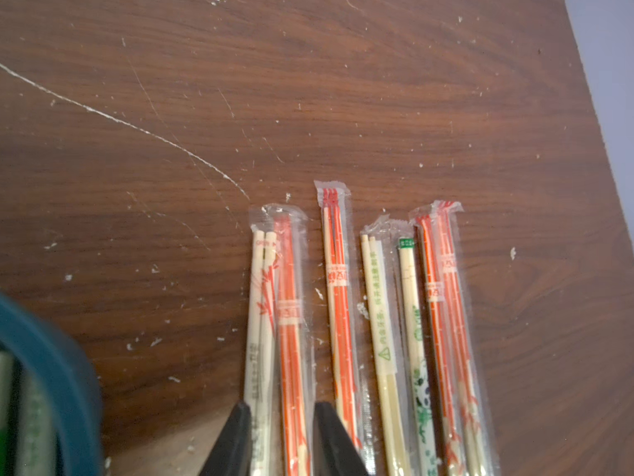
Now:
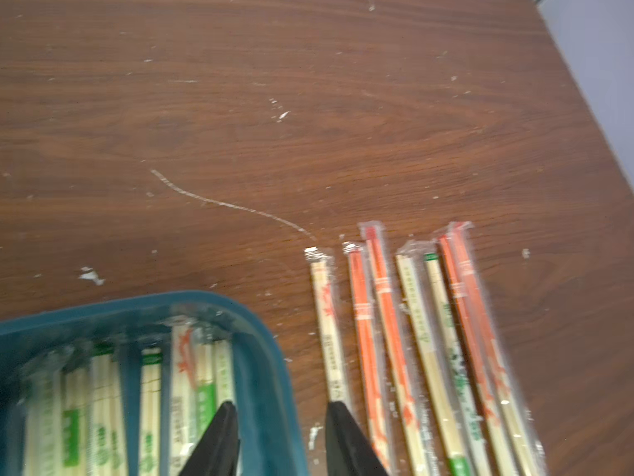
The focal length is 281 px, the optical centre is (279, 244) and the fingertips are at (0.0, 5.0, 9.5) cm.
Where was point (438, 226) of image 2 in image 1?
[419, 204]
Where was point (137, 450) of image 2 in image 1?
out of view
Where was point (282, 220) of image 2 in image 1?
[196, 157]
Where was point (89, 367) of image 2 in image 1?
out of view
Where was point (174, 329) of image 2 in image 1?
out of view
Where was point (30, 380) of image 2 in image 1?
out of view
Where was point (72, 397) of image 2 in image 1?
out of view
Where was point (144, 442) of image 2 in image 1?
out of view
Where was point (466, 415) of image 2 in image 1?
[424, 460]
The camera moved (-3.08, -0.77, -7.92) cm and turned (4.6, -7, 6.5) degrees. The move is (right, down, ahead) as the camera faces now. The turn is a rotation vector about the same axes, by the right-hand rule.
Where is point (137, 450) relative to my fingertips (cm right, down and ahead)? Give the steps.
In image 1: out of view, so can't triangulate
Depth by eye ≈ 16.1 cm
Right of the camera ≈ -8.2 cm
Down from the camera ≈ 11.1 cm
From the fingertips = (right, down, depth) - fingertips = (-8.2, 11.1, 16.1) - (0.0, 5.0, 9.5) = (-8.2, 6.1, 6.6) cm
Between the fingers? no
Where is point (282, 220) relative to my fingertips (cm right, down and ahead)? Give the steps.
In image 1: (196, 157)
Lens distortion: small
With the camera's turn undone = (196, 157) rotated by (-4.6, 7, -6.5) degrees = (226, 191)
Shift in x = 226 - 282 = -56 px
Pixels from centre = 226 - 279 = -53 px
Depth = (focal length * move right - pixels from centre * move ahead) / shift = (281 * (-3.08) - (-53) * (-7.92)) / (-56) = (-865.48 - 419.76) / (-56) = -1285.24 / (-56) = 23.0 cm
Right of the camera ≈ 0.2 cm
Down from the camera ≈ -1.8 cm
From the fingertips = (right, down, depth) - fingertips = (0.2, -1.8, 23.0) - (0.0, 5.0, 9.5) = (0.2, -6.8, 13.5) cm
Between the fingers? no
